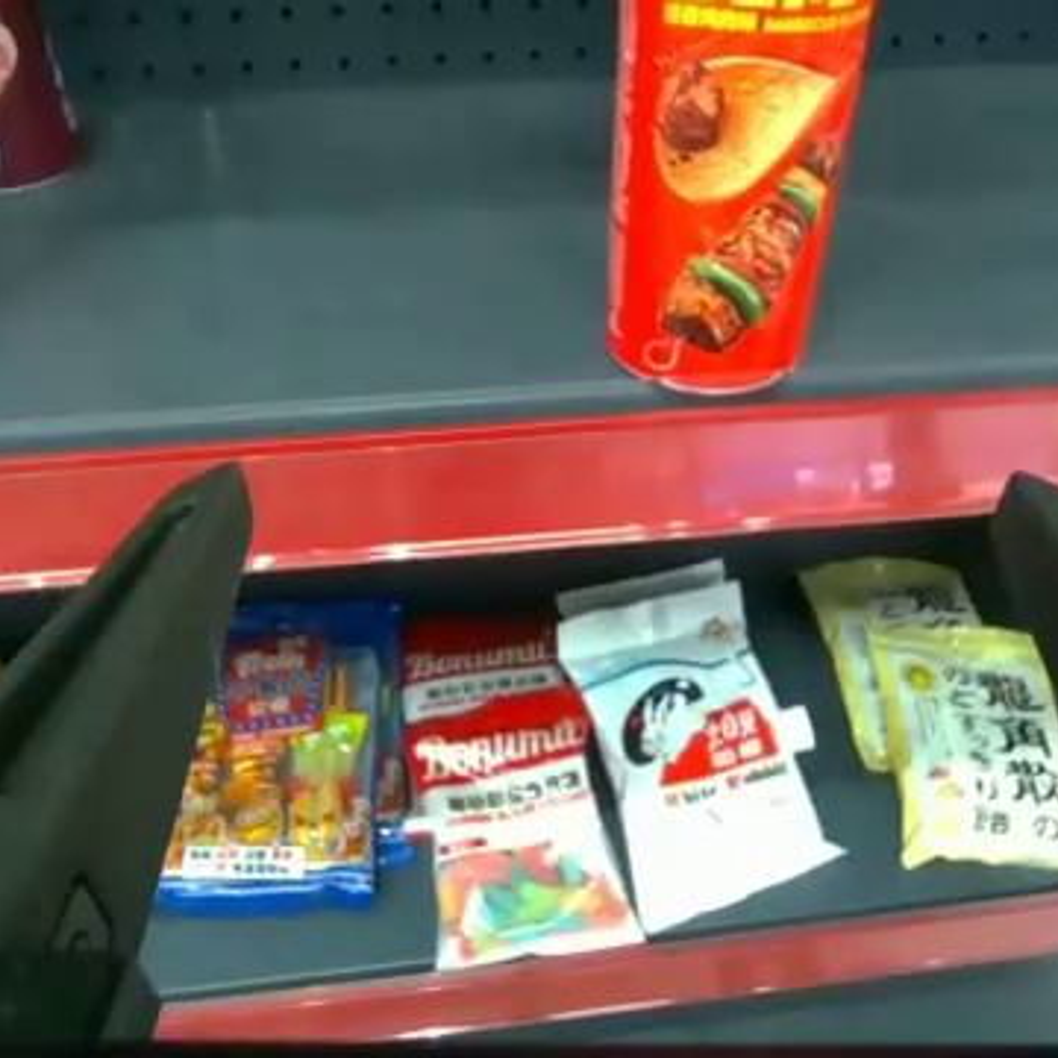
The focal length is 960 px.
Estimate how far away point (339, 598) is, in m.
0.737
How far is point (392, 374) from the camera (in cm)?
30.3
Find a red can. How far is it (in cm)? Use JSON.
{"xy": [745, 69], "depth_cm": 23.1}
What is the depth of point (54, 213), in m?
0.400
